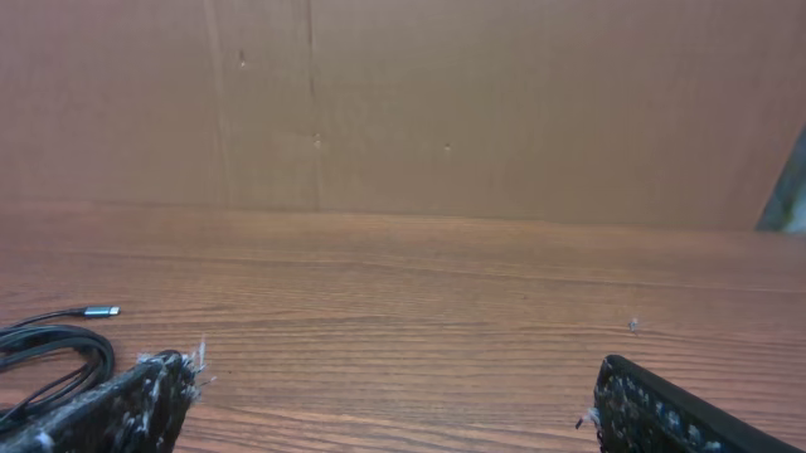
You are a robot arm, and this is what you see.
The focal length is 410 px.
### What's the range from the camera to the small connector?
about 403 mm

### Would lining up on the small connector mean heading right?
no

